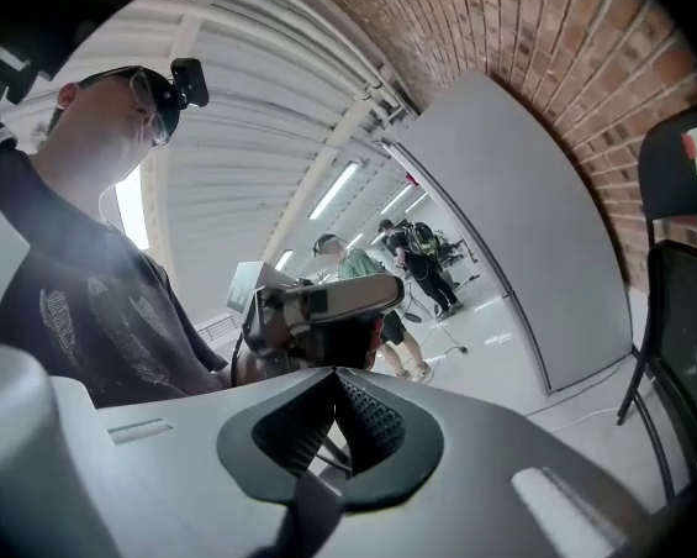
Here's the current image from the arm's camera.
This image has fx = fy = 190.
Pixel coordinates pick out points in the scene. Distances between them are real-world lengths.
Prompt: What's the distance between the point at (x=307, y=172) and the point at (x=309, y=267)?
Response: 222.0 centimetres

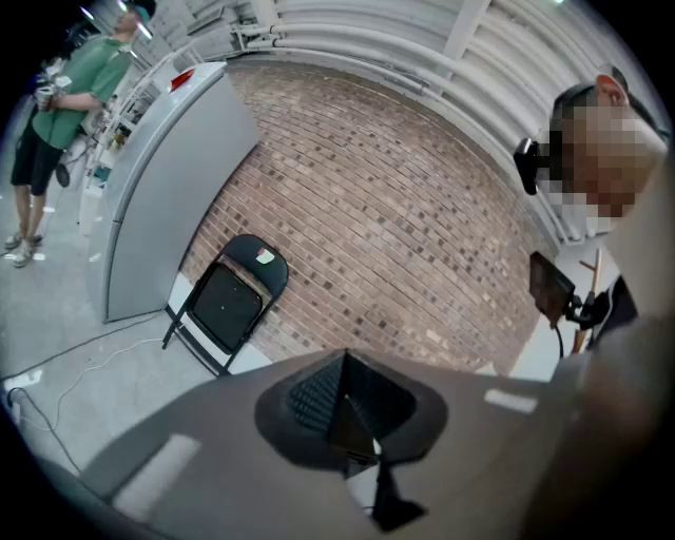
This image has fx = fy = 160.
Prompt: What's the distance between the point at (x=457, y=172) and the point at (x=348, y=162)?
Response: 75.5 centimetres

